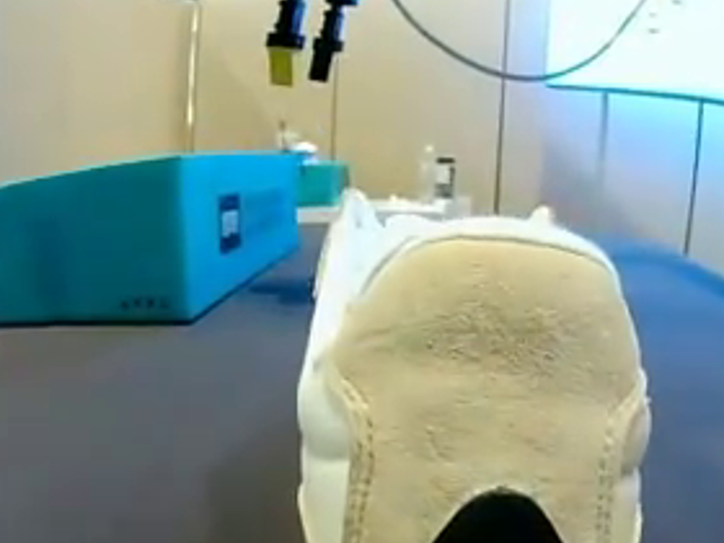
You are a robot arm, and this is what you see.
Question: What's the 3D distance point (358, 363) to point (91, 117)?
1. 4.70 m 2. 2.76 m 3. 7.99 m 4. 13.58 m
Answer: 2. 2.76 m

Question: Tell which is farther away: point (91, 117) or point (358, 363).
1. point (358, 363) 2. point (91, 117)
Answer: 2. point (91, 117)

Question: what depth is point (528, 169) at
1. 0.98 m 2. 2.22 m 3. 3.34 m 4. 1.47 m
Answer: 2. 2.22 m

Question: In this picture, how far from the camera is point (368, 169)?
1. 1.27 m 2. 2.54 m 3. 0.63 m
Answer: 2. 2.54 m

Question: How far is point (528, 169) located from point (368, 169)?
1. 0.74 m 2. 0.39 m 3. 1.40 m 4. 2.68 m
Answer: 1. 0.74 m

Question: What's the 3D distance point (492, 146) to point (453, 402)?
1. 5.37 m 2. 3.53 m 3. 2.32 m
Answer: 3. 2.32 m

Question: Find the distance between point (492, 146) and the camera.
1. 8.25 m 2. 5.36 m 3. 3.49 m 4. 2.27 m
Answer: 4. 2.27 m

